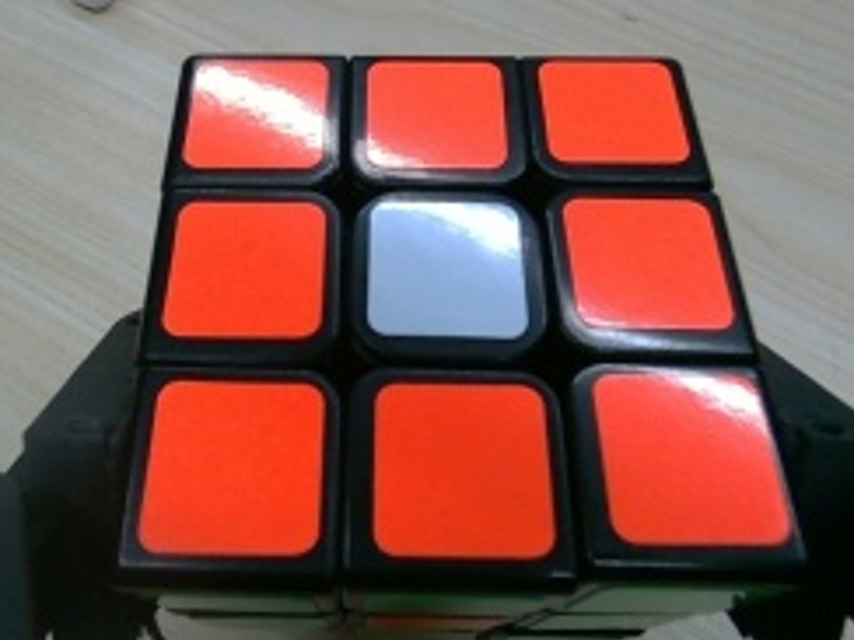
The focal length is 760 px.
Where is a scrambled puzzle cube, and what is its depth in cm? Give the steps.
Pixel: (453, 431)
Opposite edges: (141, 347), (754, 347)
Size in pixels = 754 - 141 = 613 px
True size ≈ 5.4 cm
Depth = focal length * true size / size in pixels = 760 * 5.4 / 613 = 6.7 cm
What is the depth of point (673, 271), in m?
0.07
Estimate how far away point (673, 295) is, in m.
0.07
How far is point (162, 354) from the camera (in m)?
0.07
